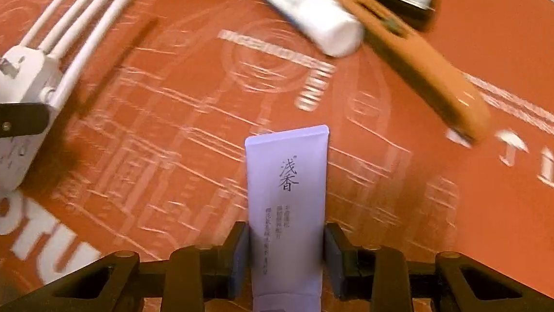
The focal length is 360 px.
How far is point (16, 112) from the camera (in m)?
0.150
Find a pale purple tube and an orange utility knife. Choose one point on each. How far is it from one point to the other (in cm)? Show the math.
Pale purple tube: pixel (285, 162), depth ≈ 12.9 cm
Orange utility knife: pixel (401, 46), depth ≈ 18.7 cm
Difference in the image plane ≈ 8.7 cm
Depth difference = 18.7 - 12.9 = 5.8 cm
Total distance = sqrt(difference in the image plane^2 + depth difference^2) = sqrt(8.7^2 + 5.8^2) = 10.5 cm
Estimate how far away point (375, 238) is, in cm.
16.9
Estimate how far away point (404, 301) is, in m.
0.069
